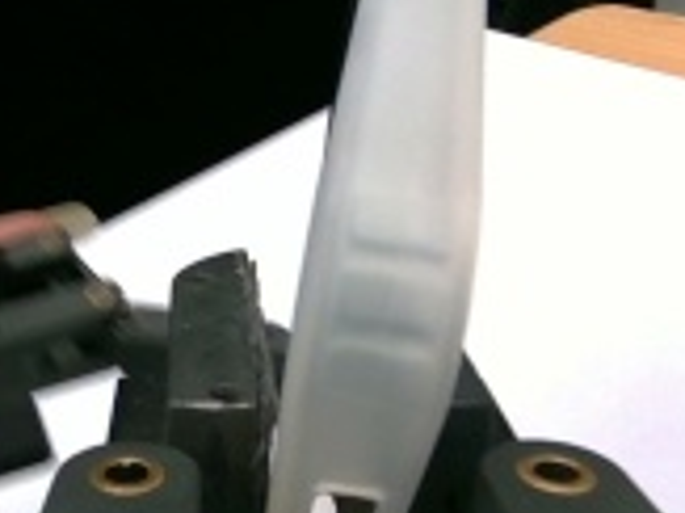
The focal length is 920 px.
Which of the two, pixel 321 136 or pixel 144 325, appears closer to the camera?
pixel 144 325

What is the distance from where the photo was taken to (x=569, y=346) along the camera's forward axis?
13.93 inches

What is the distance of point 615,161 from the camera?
0.450 meters

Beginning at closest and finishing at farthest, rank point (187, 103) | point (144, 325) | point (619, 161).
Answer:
1. point (144, 325)
2. point (619, 161)
3. point (187, 103)

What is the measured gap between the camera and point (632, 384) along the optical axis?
33.2cm

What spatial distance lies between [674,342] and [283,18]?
1.049m

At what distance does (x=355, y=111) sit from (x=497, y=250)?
1.135 ft

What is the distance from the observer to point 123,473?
0.237 feet

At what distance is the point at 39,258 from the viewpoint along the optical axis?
18.7cm

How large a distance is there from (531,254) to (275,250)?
0.120 meters

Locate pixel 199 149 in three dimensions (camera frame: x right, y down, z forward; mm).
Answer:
(-199, -147, 1247)

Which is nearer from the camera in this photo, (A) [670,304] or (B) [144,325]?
(B) [144,325]

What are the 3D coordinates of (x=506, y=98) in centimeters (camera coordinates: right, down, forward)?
(8.8, -8.7, 52.4)

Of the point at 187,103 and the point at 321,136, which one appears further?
the point at 187,103

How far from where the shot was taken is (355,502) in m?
0.073

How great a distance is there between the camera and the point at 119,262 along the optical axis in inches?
18.21

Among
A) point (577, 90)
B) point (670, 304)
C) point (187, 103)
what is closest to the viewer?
point (670, 304)

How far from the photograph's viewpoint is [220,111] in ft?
4.130

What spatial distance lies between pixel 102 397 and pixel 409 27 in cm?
32.2

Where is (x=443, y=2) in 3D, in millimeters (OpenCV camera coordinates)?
(8, -22, 81)

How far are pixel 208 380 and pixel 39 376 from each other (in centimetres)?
10.2

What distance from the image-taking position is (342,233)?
6.3 cm

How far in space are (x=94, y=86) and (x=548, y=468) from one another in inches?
42.94
